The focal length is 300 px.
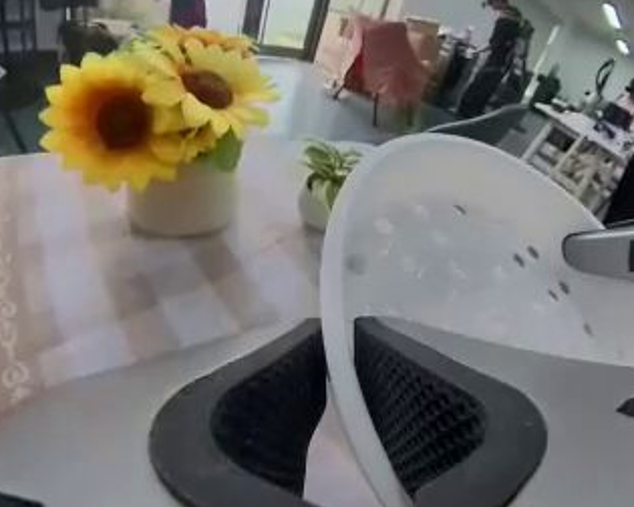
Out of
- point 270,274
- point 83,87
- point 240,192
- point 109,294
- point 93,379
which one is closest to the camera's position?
point 83,87

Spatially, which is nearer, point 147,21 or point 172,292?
point 172,292

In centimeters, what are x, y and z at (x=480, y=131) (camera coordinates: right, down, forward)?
(44.7, -31.4, 71.5)

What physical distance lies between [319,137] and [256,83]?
1930 mm

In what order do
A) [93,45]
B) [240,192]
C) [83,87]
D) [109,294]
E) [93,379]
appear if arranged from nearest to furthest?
[83,87]
[93,379]
[109,294]
[240,192]
[93,45]

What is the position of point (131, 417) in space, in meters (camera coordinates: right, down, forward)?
(-0.108, 0.102, 0.166)

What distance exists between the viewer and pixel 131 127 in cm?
17.1

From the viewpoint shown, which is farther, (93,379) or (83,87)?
(93,379)

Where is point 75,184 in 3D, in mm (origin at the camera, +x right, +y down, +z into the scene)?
(-245, -56, 261)

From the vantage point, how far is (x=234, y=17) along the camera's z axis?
7.990 feet

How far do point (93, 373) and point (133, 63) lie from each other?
0.627 feet

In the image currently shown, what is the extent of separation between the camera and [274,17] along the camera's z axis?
2.609 m

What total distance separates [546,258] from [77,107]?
0.289 m

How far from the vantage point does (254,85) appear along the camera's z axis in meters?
0.184

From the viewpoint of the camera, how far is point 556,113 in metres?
1.324

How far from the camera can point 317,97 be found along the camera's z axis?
2463 millimetres

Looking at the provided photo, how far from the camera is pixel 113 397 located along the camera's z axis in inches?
6.69

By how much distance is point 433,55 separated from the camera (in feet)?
8.102

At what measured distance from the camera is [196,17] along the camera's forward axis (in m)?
1.963

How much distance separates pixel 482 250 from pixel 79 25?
2.804 m

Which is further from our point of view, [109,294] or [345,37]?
[345,37]

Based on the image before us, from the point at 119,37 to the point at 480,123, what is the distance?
265.1 cm

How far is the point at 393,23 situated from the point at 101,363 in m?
2.309
